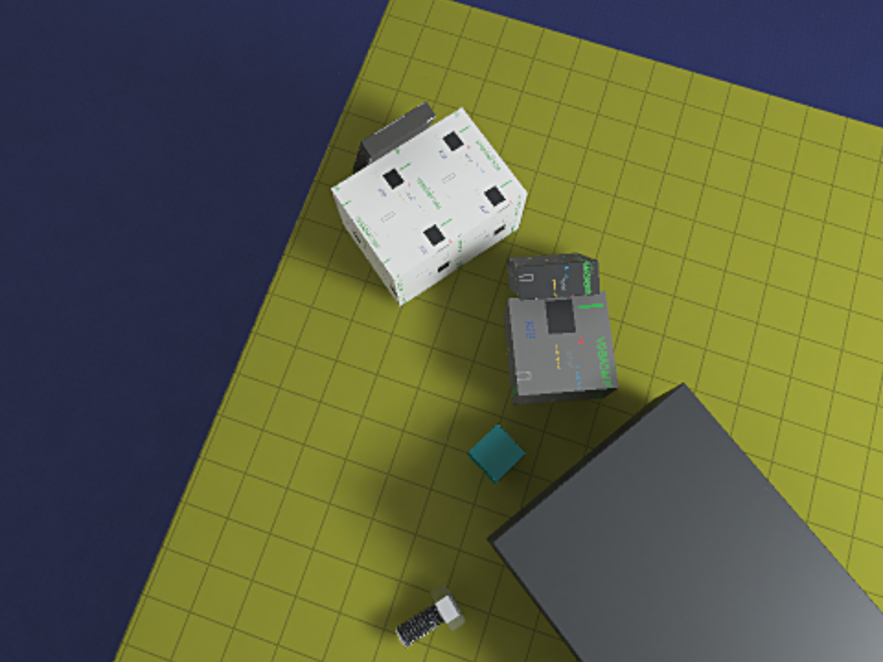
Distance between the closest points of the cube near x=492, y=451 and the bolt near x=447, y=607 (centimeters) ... 7.6
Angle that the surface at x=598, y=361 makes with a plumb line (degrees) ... 90
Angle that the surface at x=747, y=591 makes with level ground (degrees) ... 0
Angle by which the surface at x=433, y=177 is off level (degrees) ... 0
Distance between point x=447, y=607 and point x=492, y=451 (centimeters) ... 10.6
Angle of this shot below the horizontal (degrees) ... 78
